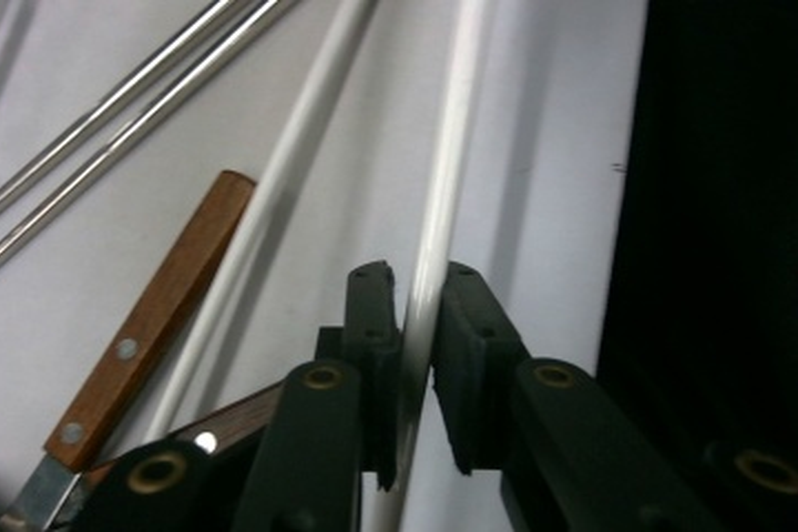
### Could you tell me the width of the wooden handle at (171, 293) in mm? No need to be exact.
14 mm.

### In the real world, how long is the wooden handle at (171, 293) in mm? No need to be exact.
95 mm.

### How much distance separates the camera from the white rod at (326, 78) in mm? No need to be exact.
162 mm.

